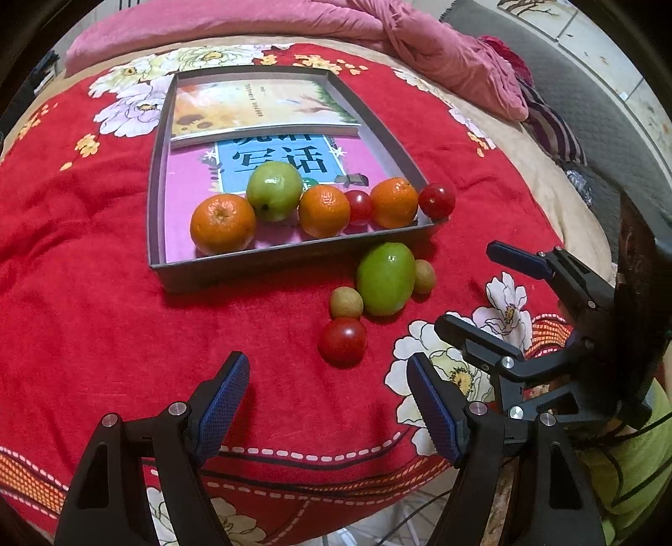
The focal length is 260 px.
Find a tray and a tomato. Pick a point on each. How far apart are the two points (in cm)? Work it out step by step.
Tray: at (173, 198), depth ≈ 16.6 cm
Tomato: at (341, 345), depth ≈ 15.4 cm
Offset across the image ≈ 16.6 cm
Depth offset = 16.6 − 15.4 = 1.2 cm
Distance = √(offset across the image² + depth offset²) = √(16.6² + 1.2²) = 16.6 cm
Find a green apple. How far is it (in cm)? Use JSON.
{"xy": [274, 190], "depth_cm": 15.1}
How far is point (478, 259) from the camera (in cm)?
23.1
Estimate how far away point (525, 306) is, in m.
0.233
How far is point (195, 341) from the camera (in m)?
0.136
